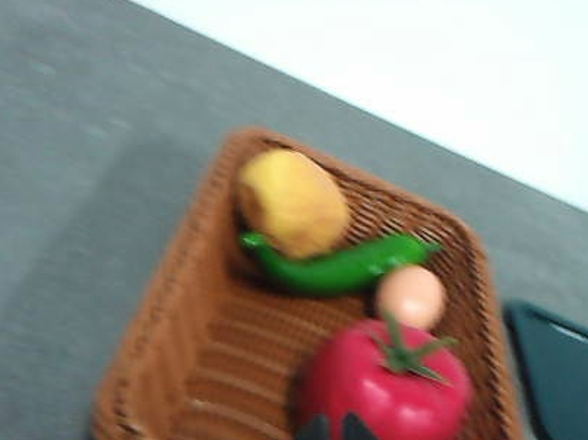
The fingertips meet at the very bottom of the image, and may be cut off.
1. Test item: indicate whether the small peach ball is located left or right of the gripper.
right
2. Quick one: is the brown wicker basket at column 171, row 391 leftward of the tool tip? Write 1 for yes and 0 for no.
1
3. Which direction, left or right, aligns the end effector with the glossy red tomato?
right
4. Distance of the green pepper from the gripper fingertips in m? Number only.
0.304
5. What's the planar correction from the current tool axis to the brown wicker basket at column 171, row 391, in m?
left by 0.079, then down by 0.091
